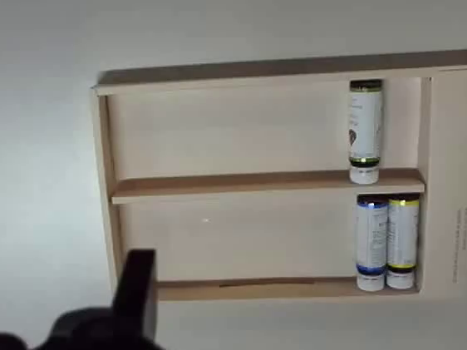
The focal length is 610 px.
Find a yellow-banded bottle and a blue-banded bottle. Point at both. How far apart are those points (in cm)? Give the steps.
Yellow-banded bottle: pixel (404, 234), depth ≈ 47.8 cm
Blue-banded bottle: pixel (371, 237), depth ≈ 48.1 cm
Difference in the image plane ≈ 2.5 cm
Depth difference = 48.1 − 47.8 = 0.3 cm
Total distance = √(difference in the image plane² + depth difference²) = √(2.5² + 0.3²) = 2.5 cm
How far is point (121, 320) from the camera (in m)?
0.121
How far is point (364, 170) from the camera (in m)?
0.464
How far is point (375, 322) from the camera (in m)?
0.532
